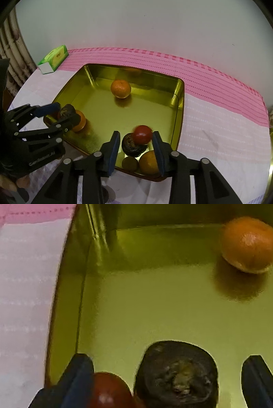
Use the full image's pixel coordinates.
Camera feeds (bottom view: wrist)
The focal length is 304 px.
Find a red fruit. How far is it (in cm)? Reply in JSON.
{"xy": [109, 401], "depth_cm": 13.2}
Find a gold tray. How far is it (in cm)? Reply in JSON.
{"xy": [87, 224], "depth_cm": 19.9}
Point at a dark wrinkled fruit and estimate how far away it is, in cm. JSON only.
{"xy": [177, 383], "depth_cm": 10.8}
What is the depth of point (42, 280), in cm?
20.4
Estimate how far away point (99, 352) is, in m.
0.174
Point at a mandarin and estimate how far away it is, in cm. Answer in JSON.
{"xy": [249, 245], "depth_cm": 18.5}
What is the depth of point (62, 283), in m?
0.148
